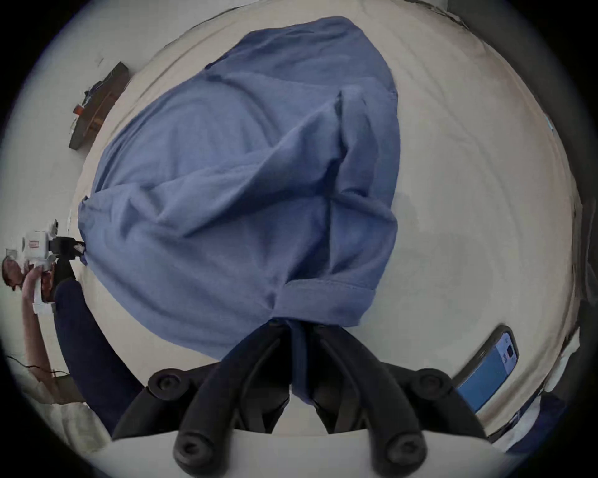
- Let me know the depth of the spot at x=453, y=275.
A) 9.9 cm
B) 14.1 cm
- A
